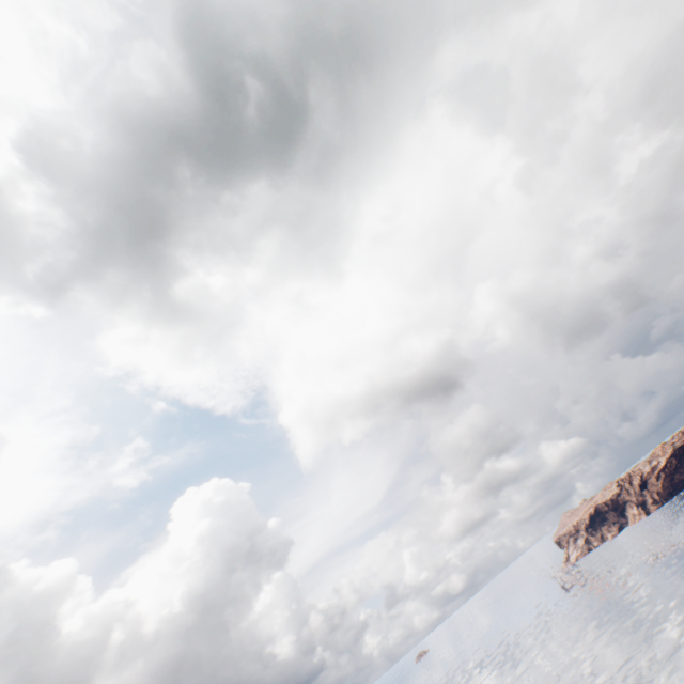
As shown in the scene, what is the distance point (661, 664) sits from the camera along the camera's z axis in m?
57.3

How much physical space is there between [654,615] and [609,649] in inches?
470

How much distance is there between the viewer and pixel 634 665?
62.3 m

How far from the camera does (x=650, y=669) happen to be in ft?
191

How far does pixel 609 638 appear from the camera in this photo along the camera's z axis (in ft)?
253

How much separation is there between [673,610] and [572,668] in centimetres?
2670

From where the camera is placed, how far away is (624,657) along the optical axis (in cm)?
6644

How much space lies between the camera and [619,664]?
65875 mm

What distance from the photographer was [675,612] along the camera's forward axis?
6700cm

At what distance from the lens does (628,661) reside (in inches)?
2542

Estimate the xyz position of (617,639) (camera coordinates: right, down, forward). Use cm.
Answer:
(5990, 6478, 7444)

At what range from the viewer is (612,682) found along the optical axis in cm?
6253

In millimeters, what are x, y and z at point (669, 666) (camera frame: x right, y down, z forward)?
(52949, 52431, 55281)

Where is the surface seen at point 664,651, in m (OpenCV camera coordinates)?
(56.12, 53.89, 59.56)
